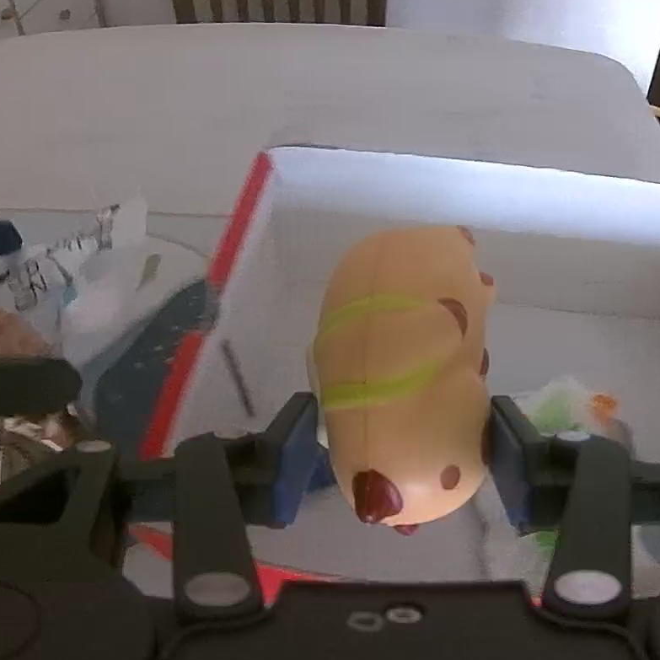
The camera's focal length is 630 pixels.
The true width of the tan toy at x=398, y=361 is 3.8 centimeters.
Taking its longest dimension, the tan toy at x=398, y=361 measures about 6.9 centimeters.
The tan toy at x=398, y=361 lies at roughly 12.9 centimeters from the camera.
